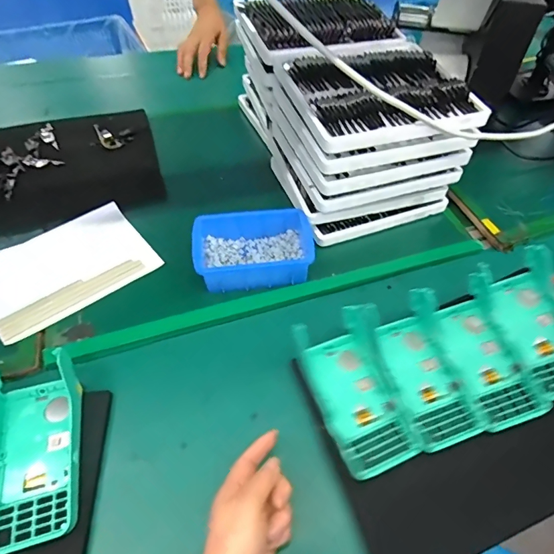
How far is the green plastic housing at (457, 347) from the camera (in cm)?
45.9
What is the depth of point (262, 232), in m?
0.498
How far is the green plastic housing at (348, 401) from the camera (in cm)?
43.3
